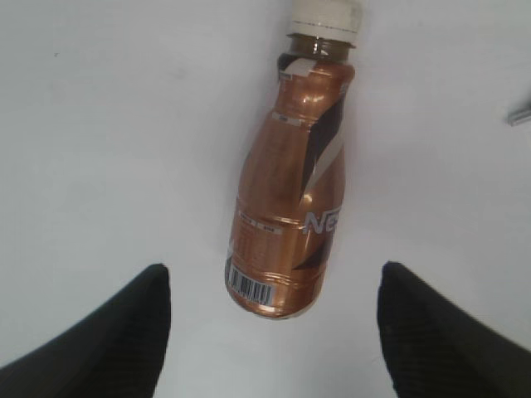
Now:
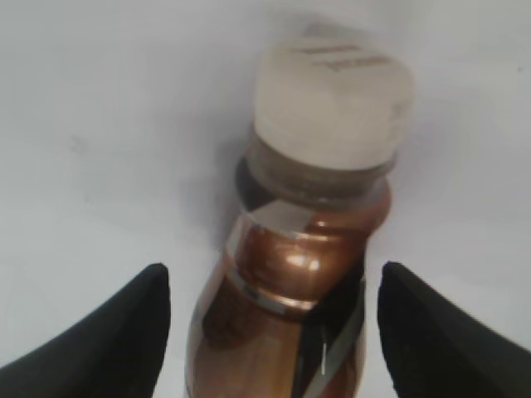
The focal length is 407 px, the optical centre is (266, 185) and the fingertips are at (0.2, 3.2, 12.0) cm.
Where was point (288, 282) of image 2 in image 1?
[303, 107]
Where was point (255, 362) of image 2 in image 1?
[283, 158]
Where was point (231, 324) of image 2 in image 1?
[270, 140]
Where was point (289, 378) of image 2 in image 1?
[301, 165]
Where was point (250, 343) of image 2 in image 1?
[281, 148]
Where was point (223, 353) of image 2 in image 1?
[265, 158]
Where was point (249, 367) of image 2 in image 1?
[279, 163]
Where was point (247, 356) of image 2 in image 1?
[278, 156]
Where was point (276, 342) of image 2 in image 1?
[295, 143]
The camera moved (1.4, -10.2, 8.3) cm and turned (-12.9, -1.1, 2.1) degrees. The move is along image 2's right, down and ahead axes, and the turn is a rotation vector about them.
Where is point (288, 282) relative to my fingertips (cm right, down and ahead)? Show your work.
In image 1: (303, 107)
Lens distortion: small
With the camera's turn undone = (303, 107) rotated by (12.9, 1.1, -2.1) degrees = (309, 4)
Disparity in y = 4 - 282 = -278 px
Pixels from centre = 4 - 185 = -181 px
Depth = (focal length * move down - pixels from centre * move ahead) / disparity = (407 * (-10.2) - (-181) * 8.3) / (-278) = (-4151.4 - (-1502.3)) / (-278) = -2649.1 / (-278) = 9.5 cm
Right of the camera = (x - centre x) * depth / focal length = (288 - 266) * 9.5 / 407 = 0.5 cm
Down from the camera = (y - centre y) * depth / focal length = (282 - 185) * 9.5 / 407 = 2.3 cm
From the fingertips = (right, down, depth) - fingertips = (0.5, 2.3, 9.5) - (0.2, 3.2, 12.0) = (0.3, -0.9, -2.5) cm
Would closing now pinch that exact spot? maybe
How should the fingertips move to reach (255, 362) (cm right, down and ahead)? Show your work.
In image 1: (283, 158)
Lens distortion: small
With the camera's turn undone = (283, 158) rotated by (12.9, 1.1, -2.1) degrees = (289, 62)
Disparity in y = 62 - 362 = -300 px
Pixels from centre = 62 - 185 = -123 px
Depth = (focal length * move down - pixels from centre * move ahead) / disparity = (407 * (-10.2) - (-123) * 8.3) / (-300) = (-4151.4 - (-1020.9)) / (-300) = -3130.5 / (-300) = 10.4 cm
Right of the camera = (x - centre x) * depth / focal length = (255 - 266) * 10.4 / 407 = -0.3 cm
Down from the camera = (y - centre y) * depth / focal length = (362 - 185) * 10.4 / 407 = 4.5 cm
From the fingertips = (right, down, depth) - fingertips = (-0.3, 4.5, 10.4) - (0.2, 3.2, 12.0) = (-0.5, 1.3, -1.6) cm
Would closing now pinch that exact spot? yes
